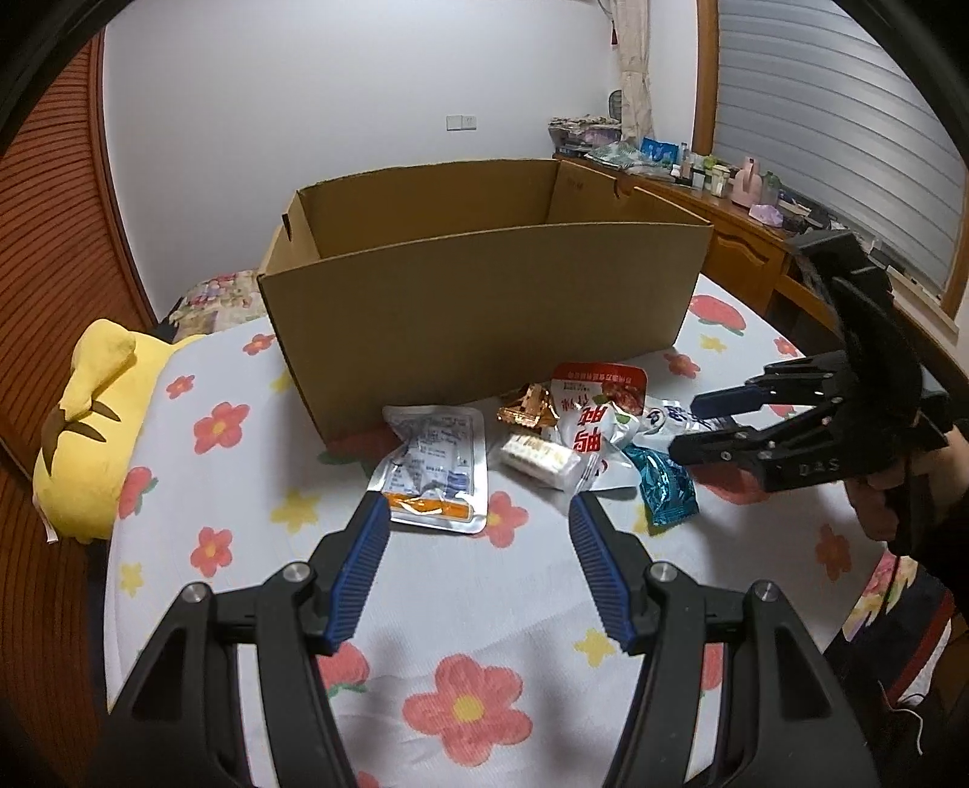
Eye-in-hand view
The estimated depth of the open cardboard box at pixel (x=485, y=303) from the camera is 20.1 cm.
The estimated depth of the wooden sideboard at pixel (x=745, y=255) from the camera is 103.0 cm.
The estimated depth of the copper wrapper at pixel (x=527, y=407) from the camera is 22.1 cm.
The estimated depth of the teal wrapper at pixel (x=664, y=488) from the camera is 19.2 cm.
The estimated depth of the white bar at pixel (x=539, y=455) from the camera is 20.4 cm.
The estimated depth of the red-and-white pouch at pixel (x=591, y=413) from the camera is 23.0 cm.
